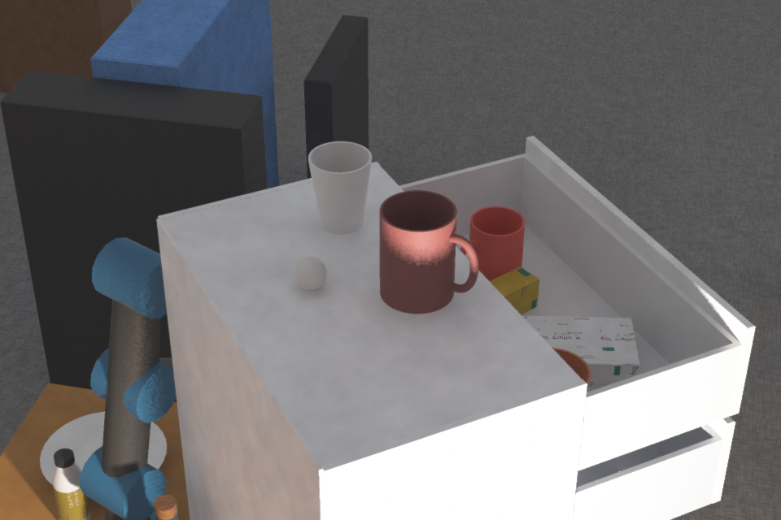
What's the depth of the bottle located at [68, 487] in this frame? -> 2.09 metres
Which is farther from the spot the photo was taken from, the point at [162, 487] or the cup located at [340, 184]? -> The point at [162, 487]
Can you tell if the mug located at [421, 253] is closer to the camera than the point at [214, 66]? Answer yes or no. -> Yes
From where the camera stands, is the point at [379, 110] or the point at [500, 513] closer? -> The point at [500, 513]
Identify the one closer to the camera: the point at [89, 204] or the point at [604, 231]. -> The point at [604, 231]
Quick check: how far is the cup located at [340, 184] from the bottle located at [68, 487]? -> 0.73 metres
So how far away from us is the point at [442, 440] in this picture? -> 1.45 metres
